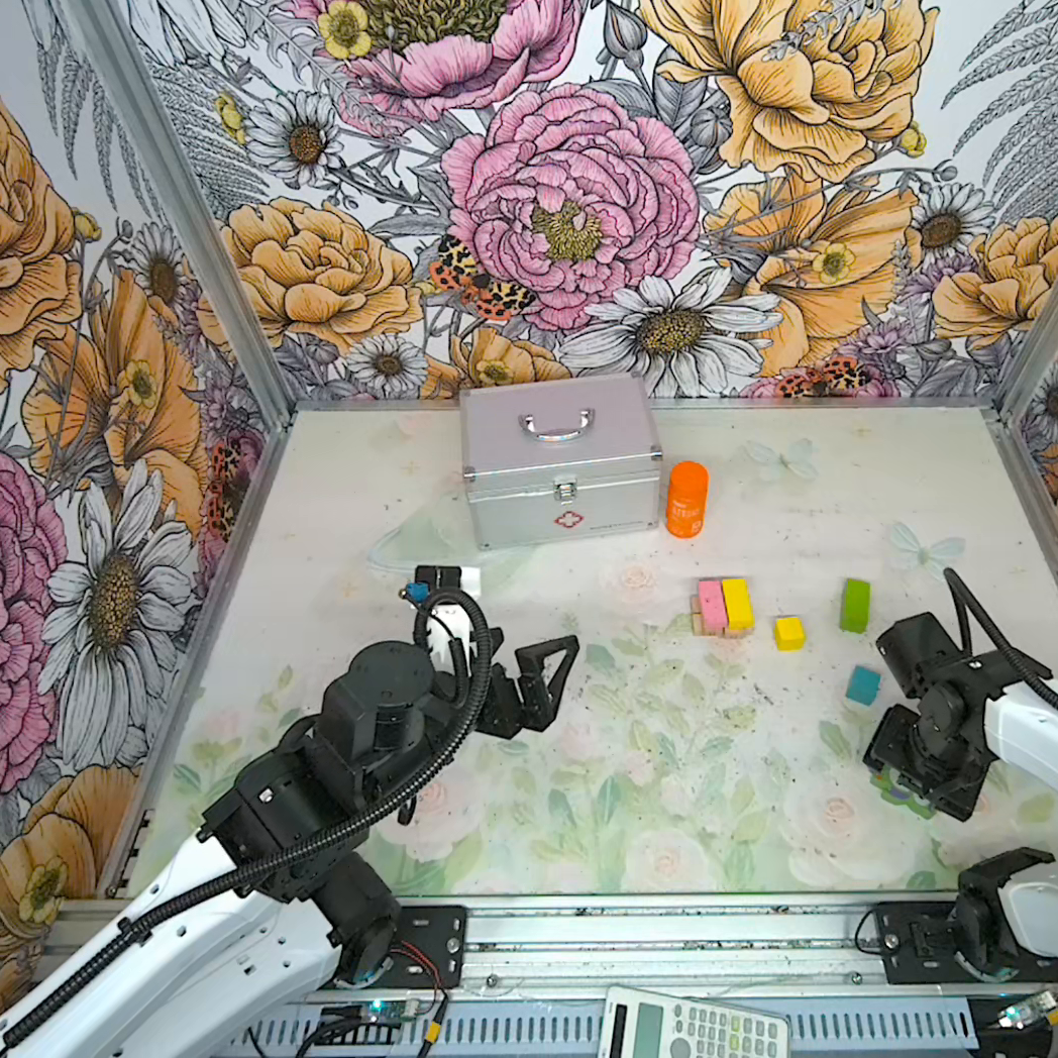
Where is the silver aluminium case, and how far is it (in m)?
(556, 460), 0.980 m
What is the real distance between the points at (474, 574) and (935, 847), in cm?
58.4
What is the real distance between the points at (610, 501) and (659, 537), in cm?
11.5
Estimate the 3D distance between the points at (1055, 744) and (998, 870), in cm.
20.5
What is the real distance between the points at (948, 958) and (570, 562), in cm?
60.4
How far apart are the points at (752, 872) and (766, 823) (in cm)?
5.3
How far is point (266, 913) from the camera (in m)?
0.492
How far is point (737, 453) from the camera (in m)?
1.175
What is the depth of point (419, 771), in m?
0.575
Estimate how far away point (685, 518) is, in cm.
103.7
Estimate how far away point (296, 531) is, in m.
1.084
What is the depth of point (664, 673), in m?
0.943
